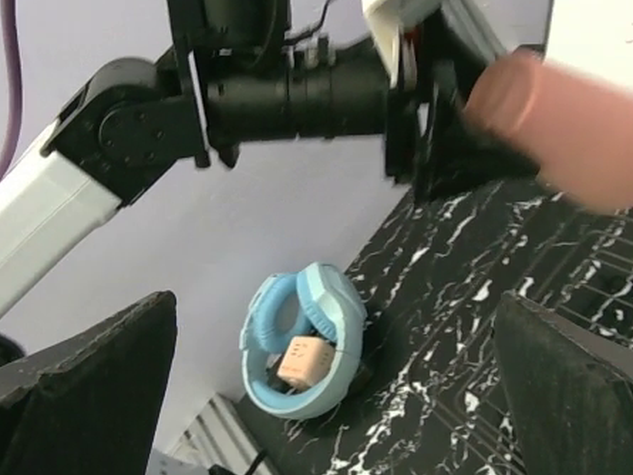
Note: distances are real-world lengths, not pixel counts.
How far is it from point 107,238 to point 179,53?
0.487m

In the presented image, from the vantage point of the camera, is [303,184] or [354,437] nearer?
[354,437]

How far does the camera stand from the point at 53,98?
0.668 m

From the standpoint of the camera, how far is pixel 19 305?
2.339ft

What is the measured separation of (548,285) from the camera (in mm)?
596

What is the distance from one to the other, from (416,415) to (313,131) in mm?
394

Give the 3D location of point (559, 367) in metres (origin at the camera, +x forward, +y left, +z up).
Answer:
(0.101, -0.045, -0.024)

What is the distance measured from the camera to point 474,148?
324 mm

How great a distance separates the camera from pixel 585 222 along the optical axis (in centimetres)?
61.2

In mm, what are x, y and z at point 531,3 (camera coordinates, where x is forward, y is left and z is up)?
(809, -320, 348)

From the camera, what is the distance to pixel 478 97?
37.0 centimetres

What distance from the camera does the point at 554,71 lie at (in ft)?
1.134

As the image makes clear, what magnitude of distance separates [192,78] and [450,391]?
1.447ft

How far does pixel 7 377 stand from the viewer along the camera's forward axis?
0.298 ft

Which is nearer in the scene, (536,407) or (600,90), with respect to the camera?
(536,407)

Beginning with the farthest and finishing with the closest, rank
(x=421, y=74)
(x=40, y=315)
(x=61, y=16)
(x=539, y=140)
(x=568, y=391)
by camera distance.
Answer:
1. (x=40, y=315)
2. (x=61, y=16)
3. (x=539, y=140)
4. (x=421, y=74)
5. (x=568, y=391)

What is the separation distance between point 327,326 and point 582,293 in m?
0.298
